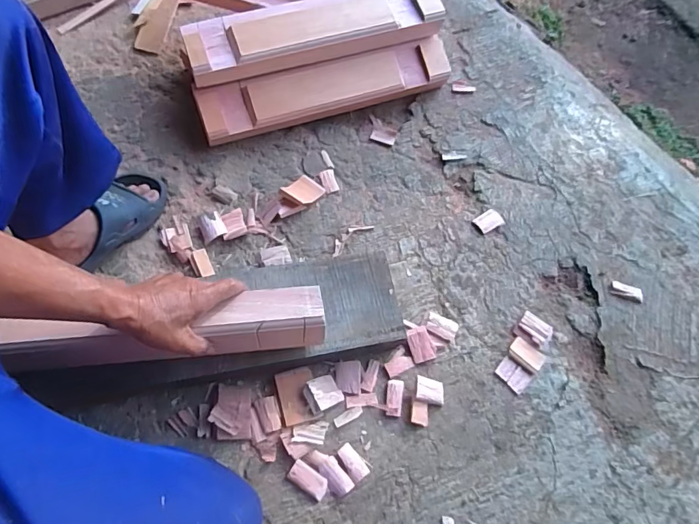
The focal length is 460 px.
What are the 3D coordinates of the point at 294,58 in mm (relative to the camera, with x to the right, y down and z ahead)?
(-105, -379, 854)

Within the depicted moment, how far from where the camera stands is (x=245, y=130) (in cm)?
85.4

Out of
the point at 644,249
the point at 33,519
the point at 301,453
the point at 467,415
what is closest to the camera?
the point at 33,519

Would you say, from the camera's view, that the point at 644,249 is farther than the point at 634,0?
No

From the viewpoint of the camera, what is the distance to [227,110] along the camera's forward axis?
850mm

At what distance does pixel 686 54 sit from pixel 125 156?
1.38m

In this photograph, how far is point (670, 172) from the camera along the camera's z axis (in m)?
0.99

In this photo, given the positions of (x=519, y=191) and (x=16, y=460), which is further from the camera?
(x=519, y=191)

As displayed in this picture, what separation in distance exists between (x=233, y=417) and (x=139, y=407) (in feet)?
0.47

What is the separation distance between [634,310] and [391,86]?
58.5 cm

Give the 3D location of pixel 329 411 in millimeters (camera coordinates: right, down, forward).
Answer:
(-32, 225, 697)

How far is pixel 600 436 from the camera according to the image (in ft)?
2.42

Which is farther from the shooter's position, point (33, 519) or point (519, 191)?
point (519, 191)

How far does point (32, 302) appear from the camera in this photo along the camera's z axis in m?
0.39

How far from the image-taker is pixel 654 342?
2.657 ft

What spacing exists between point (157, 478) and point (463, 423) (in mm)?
446

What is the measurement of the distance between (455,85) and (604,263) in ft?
1.50

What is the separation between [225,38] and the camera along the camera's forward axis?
2.692 ft

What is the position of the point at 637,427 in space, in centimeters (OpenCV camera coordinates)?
(43.0, 25.1, 74.8)

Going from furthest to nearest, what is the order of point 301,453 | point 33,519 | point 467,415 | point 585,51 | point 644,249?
point 585,51 → point 644,249 → point 467,415 → point 301,453 → point 33,519

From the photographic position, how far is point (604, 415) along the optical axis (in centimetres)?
75.2

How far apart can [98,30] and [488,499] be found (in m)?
1.15

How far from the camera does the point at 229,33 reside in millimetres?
820
